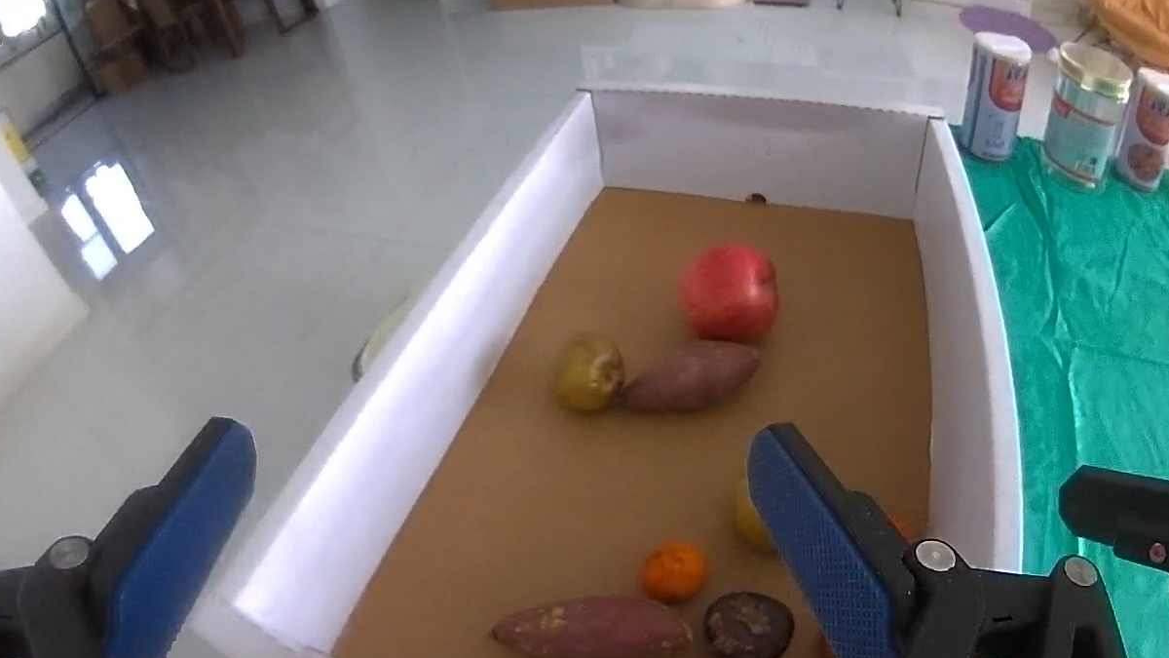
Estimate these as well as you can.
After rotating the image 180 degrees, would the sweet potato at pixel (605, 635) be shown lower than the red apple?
no

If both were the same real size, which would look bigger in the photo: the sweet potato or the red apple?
the sweet potato

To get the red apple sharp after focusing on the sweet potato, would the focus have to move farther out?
yes

